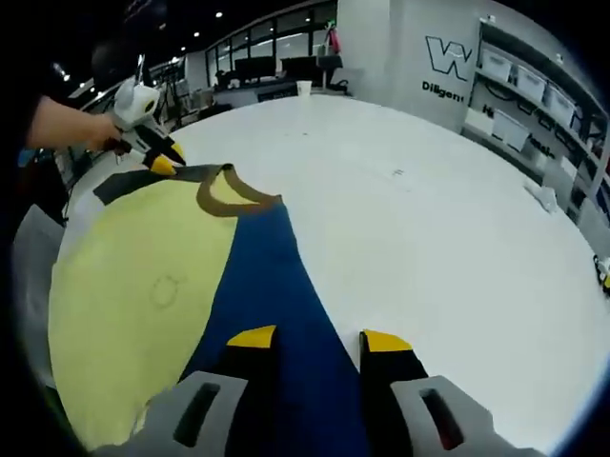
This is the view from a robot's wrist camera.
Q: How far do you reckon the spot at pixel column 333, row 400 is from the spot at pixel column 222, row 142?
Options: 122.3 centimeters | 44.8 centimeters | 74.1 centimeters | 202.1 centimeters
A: 44.8 centimeters
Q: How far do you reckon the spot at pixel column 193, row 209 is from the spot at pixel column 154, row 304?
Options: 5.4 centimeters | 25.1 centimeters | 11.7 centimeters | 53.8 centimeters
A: 11.7 centimeters
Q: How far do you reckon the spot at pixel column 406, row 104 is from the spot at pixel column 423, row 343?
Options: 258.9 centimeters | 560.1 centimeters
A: 258.9 centimeters
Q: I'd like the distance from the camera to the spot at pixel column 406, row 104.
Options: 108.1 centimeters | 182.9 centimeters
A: 182.9 centimeters
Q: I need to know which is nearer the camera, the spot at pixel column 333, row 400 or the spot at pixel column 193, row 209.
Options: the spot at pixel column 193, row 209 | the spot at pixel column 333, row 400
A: the spot at pixel column 333, row 400
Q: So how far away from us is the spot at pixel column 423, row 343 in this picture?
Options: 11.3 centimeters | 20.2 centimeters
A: 11.3 centimeters
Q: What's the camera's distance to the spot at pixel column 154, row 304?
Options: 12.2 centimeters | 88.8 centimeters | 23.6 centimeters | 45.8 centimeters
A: 12.2 centimeters
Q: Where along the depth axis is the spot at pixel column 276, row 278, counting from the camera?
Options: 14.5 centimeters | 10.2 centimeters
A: 14.5 centimeters
